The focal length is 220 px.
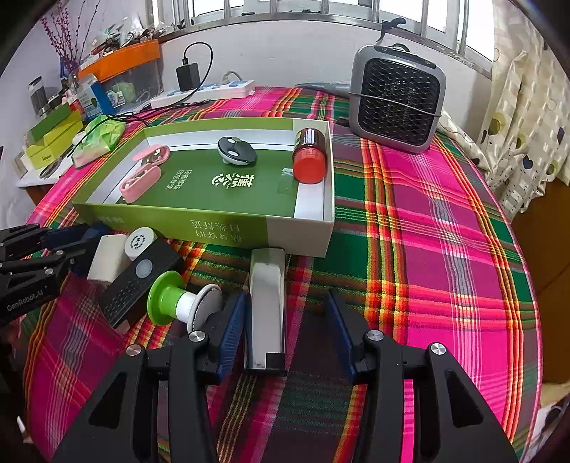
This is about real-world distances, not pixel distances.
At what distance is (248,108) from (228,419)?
0.403 metres

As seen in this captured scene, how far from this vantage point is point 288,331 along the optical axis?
11.4cm

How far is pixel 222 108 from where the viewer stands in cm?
32.9

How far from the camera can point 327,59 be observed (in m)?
0.439

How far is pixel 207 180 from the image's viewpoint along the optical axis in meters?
0.193

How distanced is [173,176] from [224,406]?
20.7 centimetres

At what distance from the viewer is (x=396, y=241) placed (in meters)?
0.151

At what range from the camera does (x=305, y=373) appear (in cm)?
10.0

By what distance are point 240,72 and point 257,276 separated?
0.653 meters

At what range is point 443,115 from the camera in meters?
0.293

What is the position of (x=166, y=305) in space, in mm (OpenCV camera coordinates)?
(-60, 34, 97)

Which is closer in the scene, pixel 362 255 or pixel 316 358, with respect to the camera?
pixel 316 358

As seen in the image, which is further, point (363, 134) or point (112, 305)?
point (363, 134)

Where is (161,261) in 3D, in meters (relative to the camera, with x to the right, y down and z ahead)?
(-0.074, 0.014, 0.117)

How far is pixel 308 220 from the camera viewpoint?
0.117 metres

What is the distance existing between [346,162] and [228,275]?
16.4 cm

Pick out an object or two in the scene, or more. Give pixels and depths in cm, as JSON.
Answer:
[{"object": "white block", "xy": [109, 260], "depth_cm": 12.0}, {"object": "grey fan heater", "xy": [397, 97], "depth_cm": 18.6}, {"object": "green-white knob", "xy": [178, 303], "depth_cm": 9.7}, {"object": "box wall", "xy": [214, 227], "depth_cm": 13.2}, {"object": "black remote", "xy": [139, 285], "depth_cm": 10.7}, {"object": "plaid cloth", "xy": [428, 213], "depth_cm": 17.1}]

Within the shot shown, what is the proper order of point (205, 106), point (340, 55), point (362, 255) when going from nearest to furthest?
point (362, 255), point (205, 106), point (340, 55)
